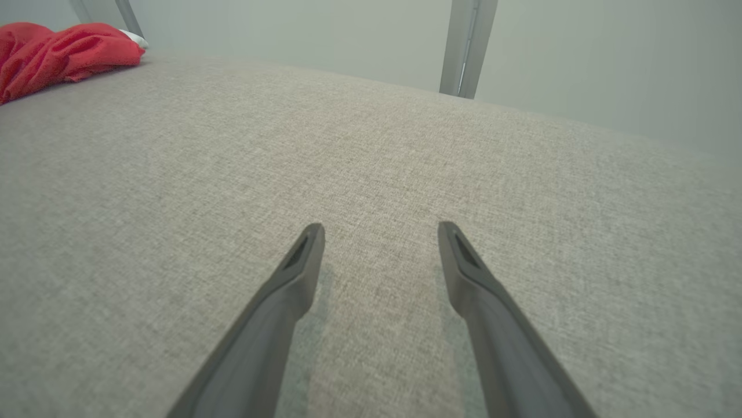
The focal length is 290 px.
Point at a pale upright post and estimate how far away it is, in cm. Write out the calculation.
Location: (464, 46)
Endpoints: (446, 43), (486, 49)
Size in pixels = sqrt((486 - 446)^2 + (49 - 43)^2) = 40 px
True size: about 6.7 cm
Depth = focal length * true size / size in pixels = 290 * 6.7 / 40 = 48.6 cm
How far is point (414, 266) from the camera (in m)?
0.115
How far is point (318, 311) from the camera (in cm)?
10.1
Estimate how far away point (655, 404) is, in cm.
8.1
